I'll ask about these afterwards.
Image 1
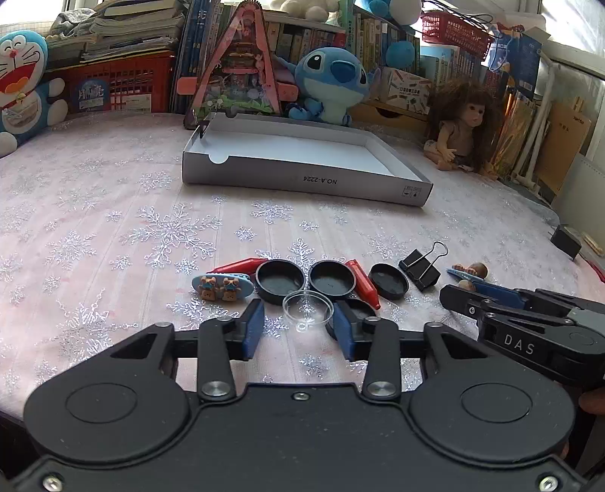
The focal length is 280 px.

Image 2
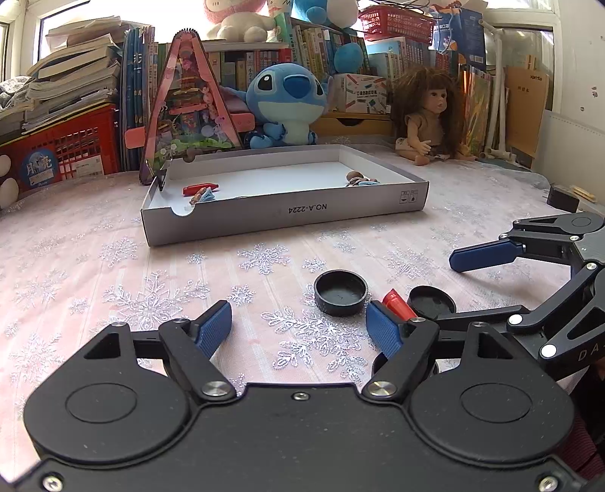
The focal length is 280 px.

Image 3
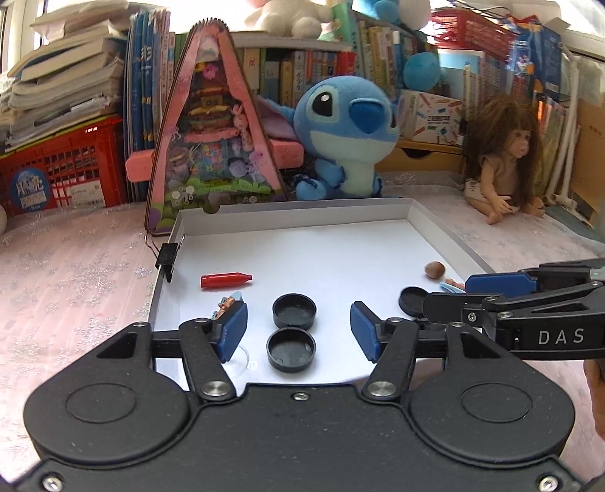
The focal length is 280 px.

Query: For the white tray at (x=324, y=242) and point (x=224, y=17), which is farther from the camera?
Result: point (x=224, y=17)
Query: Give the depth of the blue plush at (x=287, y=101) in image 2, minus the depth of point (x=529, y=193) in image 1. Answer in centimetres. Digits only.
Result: -19.3
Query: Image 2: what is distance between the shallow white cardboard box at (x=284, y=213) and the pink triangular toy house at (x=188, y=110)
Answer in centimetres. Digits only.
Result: 28.3
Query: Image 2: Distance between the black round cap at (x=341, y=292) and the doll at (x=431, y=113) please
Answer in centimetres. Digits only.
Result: 55.8
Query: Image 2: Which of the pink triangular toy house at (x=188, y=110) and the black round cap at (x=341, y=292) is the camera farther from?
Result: pink triangular toy house
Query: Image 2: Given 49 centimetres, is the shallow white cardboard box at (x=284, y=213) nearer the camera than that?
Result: yep
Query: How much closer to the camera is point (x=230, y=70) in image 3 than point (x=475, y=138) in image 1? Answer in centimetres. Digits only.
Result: 31.2
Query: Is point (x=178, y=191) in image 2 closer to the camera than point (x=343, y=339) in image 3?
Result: nope
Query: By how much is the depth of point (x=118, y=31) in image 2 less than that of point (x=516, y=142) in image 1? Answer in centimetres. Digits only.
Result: 28.1
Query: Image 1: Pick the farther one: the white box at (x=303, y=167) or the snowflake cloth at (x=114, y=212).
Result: white box
